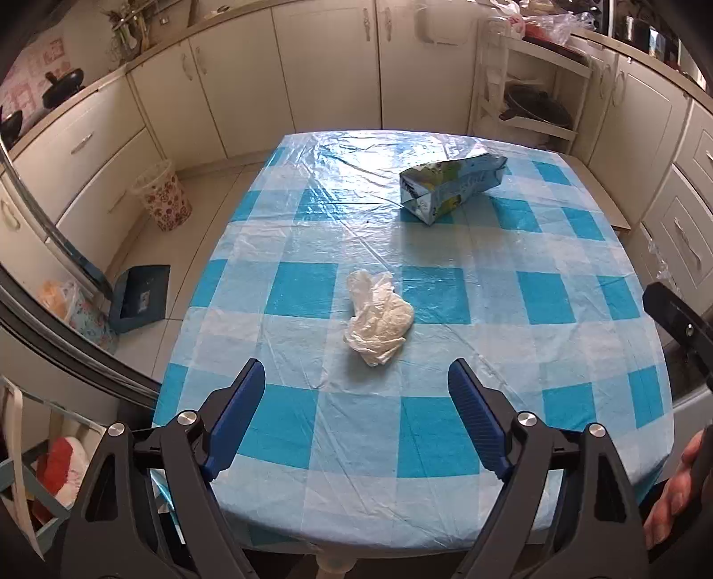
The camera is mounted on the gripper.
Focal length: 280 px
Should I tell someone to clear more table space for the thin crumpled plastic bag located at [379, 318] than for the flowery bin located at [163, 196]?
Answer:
no
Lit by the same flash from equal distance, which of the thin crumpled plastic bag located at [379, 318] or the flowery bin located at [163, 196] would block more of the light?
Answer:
the flowery bin
